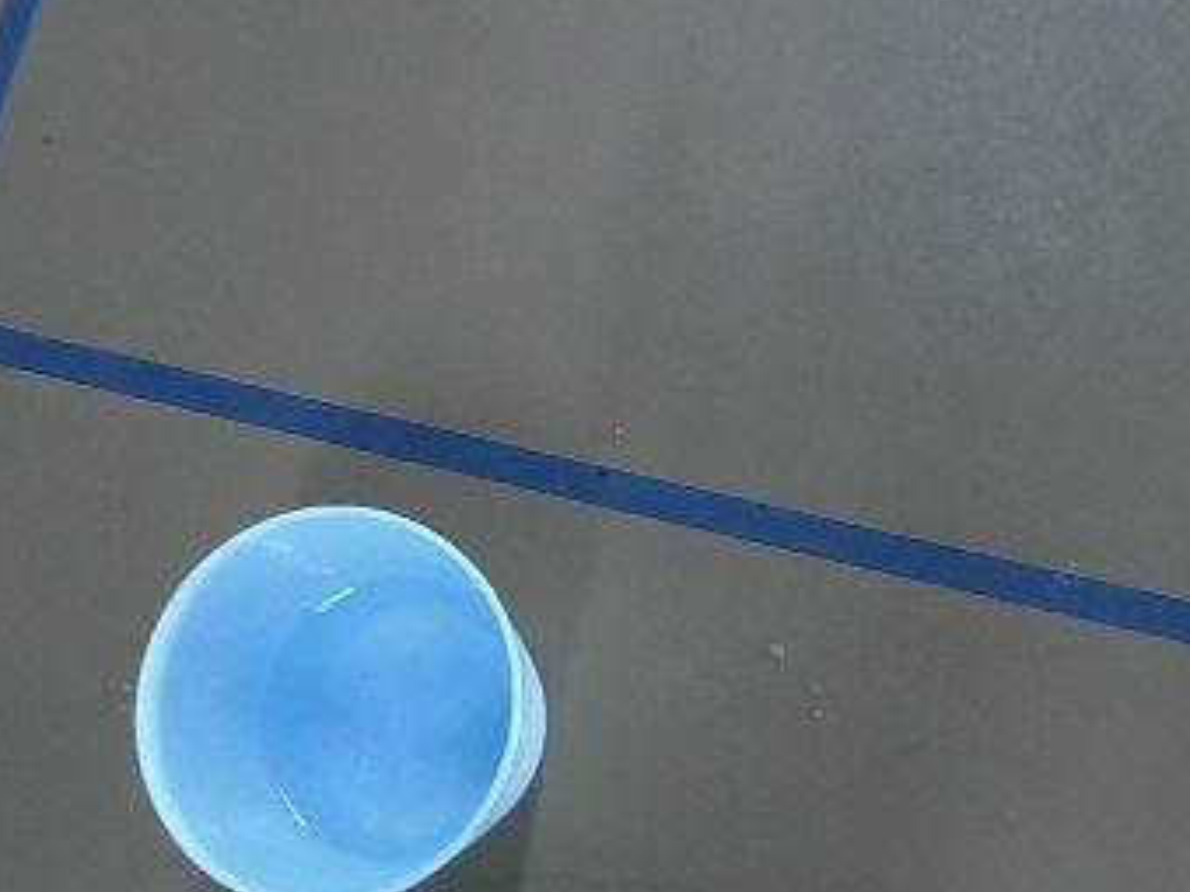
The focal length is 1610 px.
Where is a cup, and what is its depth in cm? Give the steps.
Location: (337, 680)
Edges: (173, 832), (485, 583)
Size in pixels = sqrt((485 - 173)^2 + (832 - 583)^2) = 399 px
Actual size: about 9.5 cm
Depth = focal length * actual size / size in pixels = 1610 * 9.5 / 399 = 38.3 cm
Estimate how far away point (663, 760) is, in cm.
39.9
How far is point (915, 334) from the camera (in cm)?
41.7
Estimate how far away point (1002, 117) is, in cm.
42.7
